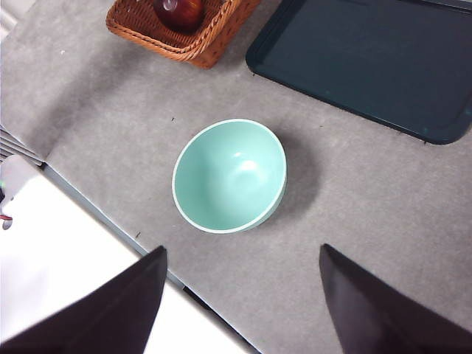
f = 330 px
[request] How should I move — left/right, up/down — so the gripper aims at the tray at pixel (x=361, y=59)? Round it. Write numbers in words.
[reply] five inches to the right, two inches up
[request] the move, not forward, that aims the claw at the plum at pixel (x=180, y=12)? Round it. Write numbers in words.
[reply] three inches to the left, four inches up
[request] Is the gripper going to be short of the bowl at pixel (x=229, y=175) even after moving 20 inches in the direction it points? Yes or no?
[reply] no
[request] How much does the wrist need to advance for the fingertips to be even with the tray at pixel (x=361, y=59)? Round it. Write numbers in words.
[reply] twelve inches
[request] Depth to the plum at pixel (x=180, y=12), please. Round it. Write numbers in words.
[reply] seventeen inches
